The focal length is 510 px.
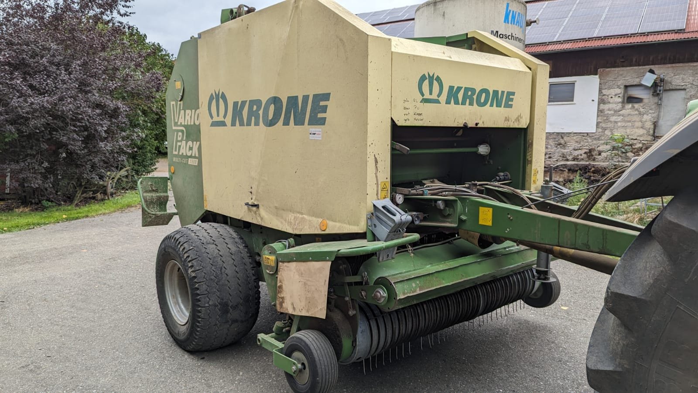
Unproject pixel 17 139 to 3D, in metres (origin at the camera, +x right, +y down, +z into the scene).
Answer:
(-6.28, -1.08, 9.59)

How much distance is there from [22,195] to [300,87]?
9686mm

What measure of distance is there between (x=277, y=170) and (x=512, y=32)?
2.58 meters

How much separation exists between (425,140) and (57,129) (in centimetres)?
880

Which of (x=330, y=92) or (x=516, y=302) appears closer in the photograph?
(x=330, y=92)

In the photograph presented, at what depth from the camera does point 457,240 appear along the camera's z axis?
3.52 metres

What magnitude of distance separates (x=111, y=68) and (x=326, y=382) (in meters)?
10.4

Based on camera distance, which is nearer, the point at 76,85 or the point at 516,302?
the point at 516,302

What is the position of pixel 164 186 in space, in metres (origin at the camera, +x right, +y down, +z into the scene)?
(-1.86, -0.10, 5.10)

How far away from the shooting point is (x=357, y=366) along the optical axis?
3518 millimetres

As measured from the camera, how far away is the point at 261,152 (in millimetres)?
3438

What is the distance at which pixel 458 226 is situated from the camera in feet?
9.55

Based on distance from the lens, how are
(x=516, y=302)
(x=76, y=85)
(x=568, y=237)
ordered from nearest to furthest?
(x=568, y=237)
(x=516, y=302)
(x=76, y=85)

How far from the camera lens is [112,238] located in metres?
7.68

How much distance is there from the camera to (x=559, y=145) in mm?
12180

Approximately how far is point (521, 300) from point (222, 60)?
2941mm

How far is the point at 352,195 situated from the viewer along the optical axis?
289cm

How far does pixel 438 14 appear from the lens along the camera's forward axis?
173 inches

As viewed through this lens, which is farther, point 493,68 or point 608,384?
point 493,68

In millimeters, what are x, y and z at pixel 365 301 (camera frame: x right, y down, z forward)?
(91, 570, 2746)

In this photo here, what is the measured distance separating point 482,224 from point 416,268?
451mm

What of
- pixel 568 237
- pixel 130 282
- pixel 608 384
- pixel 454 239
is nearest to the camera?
pixel 608 384

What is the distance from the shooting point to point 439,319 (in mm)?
3264
